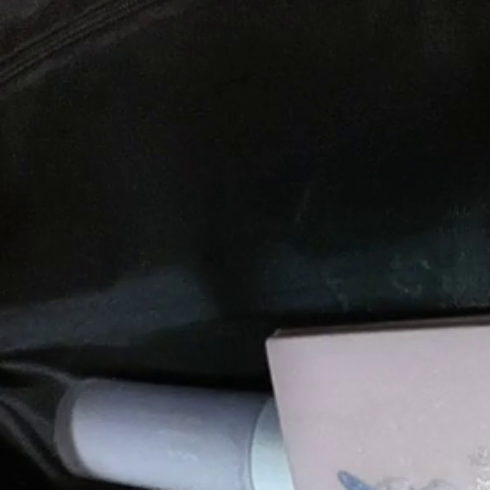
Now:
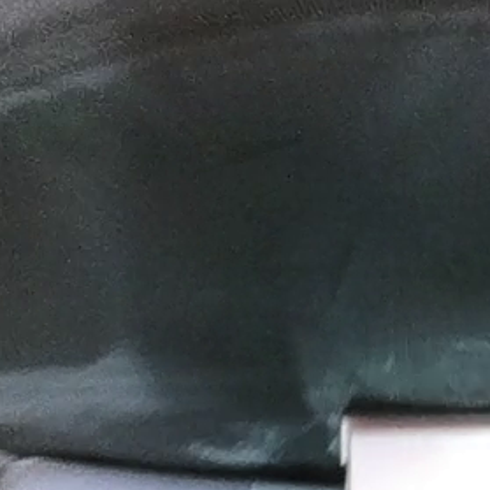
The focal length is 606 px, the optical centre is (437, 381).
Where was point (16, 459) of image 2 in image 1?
[80, 379]
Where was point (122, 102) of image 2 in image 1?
[128, 59]
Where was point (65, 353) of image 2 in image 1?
[98, 279]
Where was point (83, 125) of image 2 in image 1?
[100, 82]
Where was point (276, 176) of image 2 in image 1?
[254, 106]
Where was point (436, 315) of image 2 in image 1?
[402, 222]
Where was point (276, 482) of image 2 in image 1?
hidden
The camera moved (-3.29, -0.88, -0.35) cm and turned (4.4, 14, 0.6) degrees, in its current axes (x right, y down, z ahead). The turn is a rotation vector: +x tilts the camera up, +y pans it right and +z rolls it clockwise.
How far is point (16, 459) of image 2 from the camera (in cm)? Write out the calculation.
In image 1: (80, 379)
Lens distortion: too large to triangulate
Depth: about 13.3 cm
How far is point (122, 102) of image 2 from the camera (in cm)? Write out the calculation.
In image 1: (128, 59)
Lens distortion: too large to triangulate
Depth: about 9.7 cm
